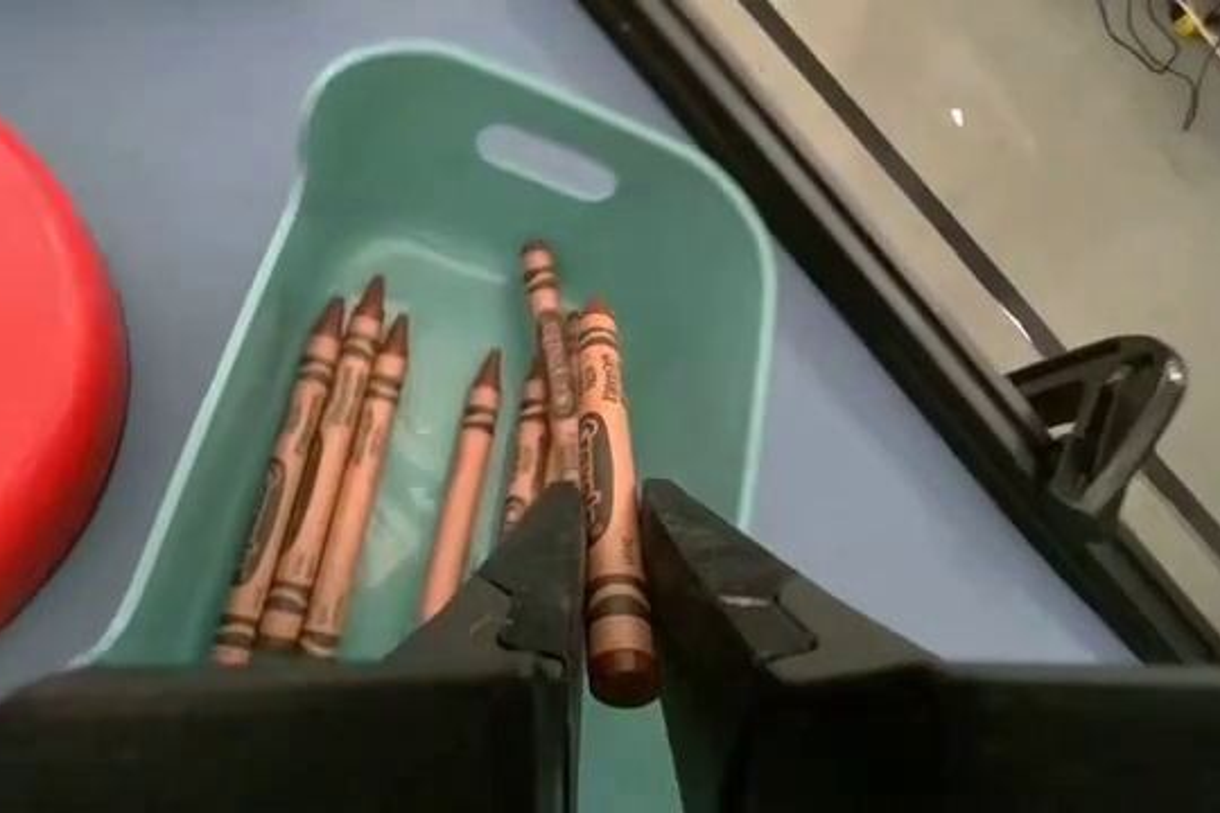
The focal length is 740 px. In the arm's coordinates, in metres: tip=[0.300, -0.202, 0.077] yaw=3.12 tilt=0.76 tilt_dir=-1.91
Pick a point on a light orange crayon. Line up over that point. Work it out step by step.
Light orange crayon: pixel (624, 676)
Where the gripper would land: (490, 590)
Error right in the image ~ -0.008 m, after correcting for the viewing angle (in raw pixels, the point is right of the landing spot)
Error up in the image ~ -0.020 m
Image right, in the arm's axes = (cos(yaw), sin(yaw)) = (cos(3.12), sin(3.12)) = (-1.000, 0.022)
Image up, in the arm's axes = (-sin(yaw), cos(yaw)) = (-0.022, -1.000)
Move = error right * image right + error up * image up = -0.008 * (-1.000, 0.022) + (-0.020) * (-0.022, -1.000) = (0.008, 0.020) m
Target = tip + move = (0.300, -0.202) + (0.008, 0.020) = (0.308, -0.182) m
Length of the move = sqrt(0.008**2 + 0.020**2) = 0.022 m
Already lined up (within 0.02 m)? 0.022 >= 0.02, so no
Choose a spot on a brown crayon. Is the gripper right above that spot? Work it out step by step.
Brown crayon: pixel (288, 597)
Where the gripper would land: (490, 590)
Error right in the image ~ -0.047 m
Error up in the image ~ -0.004 m
Image right, in the arm's axes = (cos(yaw), sin(yaw)) = (cos(3.12), sin(3.12)) = (-1.000, 0.022)
Image up, in the arm's axes = (-sin(yaw), cos(yaw)) = (-0.022, -1.000)
Move = error right * image right + error up * image up = -0.047 * (-1.000, 0.022) + (-0.004) * (-0.022, -1.000) = (0.047, 0.003) m
Target = tip + move = (0.300, -0.202) + (0.047, 0.003) = (0.347, -0.199) m
Length of the move = sqrt(0.047**2 + 0.003**2) = 0.047 m
Lined up (within 0.02 m)? 0.047 >= 0.02, so no
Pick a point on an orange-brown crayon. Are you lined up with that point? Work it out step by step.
Orange-brown crayon: pixel (294, 448)
Where the gripper would land: (490, 590)
Error right in the image ~ -0.050 m
Error up in the image ~ 0.028 m
Image right, in the arm's axes = (cos(yaw), sin(yaw)) = (cos(3.12), sin(3.12)) = (-1.000, 0.022)
Image up, in the arm's axes = (-sin(yaw), cos(yaw)) = (-0.022, -1.000)
Move = error right * image right + error up * image up = -0.050 * (-1.000, 0.022) + 0.028 * (-0.022, -1.000) = (0.049, -0.029) m
Target = tip + move = (0.300, -0.202) + (0.049, -0.029) = (0.349, -0.231) m
Length of the move = sqrt(0.049**2 + (-0.029)**2) = 0.057 m
Lined up (within 0.02 m)? 0.057 >= 0.02, so no
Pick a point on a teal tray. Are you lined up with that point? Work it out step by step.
Teal tray: pixel (414, 211)
Where the gripper would land: (490, 590)
Error right in the image ~ -0.027 m
Error up in the image ~ 0.092 m
Image right, in the arm's axes = (cos(yaw), sin(yaw)) = (cos(3.12), sin(3.12)) = (-1.000, 0.022)
Image up, in the arm's axes = (-sin(yaw), cos(yaw)) = (-0.022, -1.000)
Move = error right * image right + error up * image up = -0.027 * (-1.000, 0.022) + 0.092 * (-0.022, -1.000) = (0.025, -0.093) m
Target = tip + move = (0.300, -0.202) + (0.025, -0.093) = (0.325, -0.295) m
Length of the move = sqrt(0.025**2 + (-0.093)**2) = 0.096 m
Lined up (within 0.02 m)? 0.096 >= 0.02, so no
